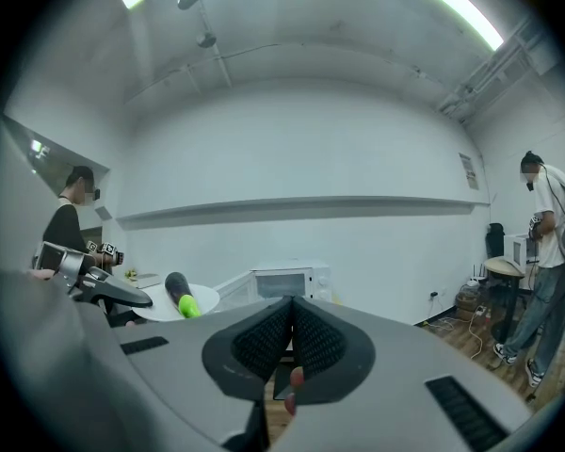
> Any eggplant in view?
yes
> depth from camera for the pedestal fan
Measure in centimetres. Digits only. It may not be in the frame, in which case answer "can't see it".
can't see it
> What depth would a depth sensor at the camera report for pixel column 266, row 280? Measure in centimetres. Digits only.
97
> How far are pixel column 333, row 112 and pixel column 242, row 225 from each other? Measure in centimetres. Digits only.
145
